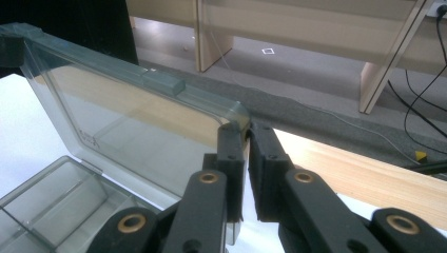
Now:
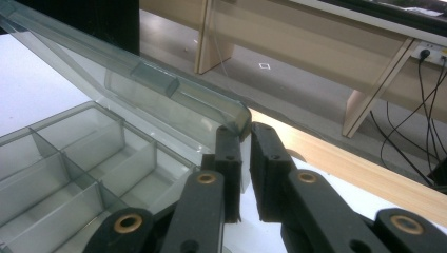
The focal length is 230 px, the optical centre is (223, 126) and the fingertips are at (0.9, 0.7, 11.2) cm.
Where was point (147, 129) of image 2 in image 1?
[125, 182]
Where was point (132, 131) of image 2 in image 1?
[110, 185]
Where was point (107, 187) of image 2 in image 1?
out of view
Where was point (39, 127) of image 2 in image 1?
[6, 201]
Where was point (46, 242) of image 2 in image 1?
out of view
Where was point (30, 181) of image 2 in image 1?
out of view
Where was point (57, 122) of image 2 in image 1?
[27, 190]
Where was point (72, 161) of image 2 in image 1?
[43, 236]
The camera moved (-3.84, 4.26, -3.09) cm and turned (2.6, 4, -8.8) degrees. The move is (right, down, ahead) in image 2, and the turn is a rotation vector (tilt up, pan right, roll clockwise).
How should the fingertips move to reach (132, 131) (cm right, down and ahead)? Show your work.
Same point in image 1: (110, 185)
Lens distortion: small
With the camera's turn undone = (110, 185) rotated by (-2.6, -4, 8.8) degrees = (79, 179)
Shift in x = 79 - 132 = -53 px
Pixels from centre = 79 - 223 = -144 px
Depth = (focal length · move right - pixels from centre · move ahead) / shift = (230 · (-3.84) - (-144) · (-3.09)) / (-53) = (-883.2 - 444.96) / (-53) = -1328.16 / (-53) = 25.1 cm
Right of the camera = (x - centre x) · depth / focal length = (132 - 223) · 25.1 / 230 = -9.9 cm
Down from the camera = (y - centre y) · depth / focal length = (131 - 126) · 25.1 / 230 = 0.5 cm
Offset = (right, down, depth) - fingertips = (-9.9, 0.5, 25.1) - (0.9, 0.7, 11.2) = (-10.8, -0.2, 13.9) cm
Between the fingers? no
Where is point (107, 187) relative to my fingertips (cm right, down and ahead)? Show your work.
Same point in image 1: out of view, so can't triangulate
Depth by eye ≈ 19.3 cm
Right of the camera = (x - centre x) · depth / focal length = (107 - 223) · 19.3 / 230 = -9.7 cm
Down from the camera = (y - centre y) · depth / focal length = (187 - 126) · 19.3 / 230 = 5.1 cm
Offset = (right, down, depth) - fingertips = (-9.7, 5.1, 19.3) - (0.9, 0.7, 11.2) = (-10.6, 4.4, 8.1) cm
Between the fingers? no
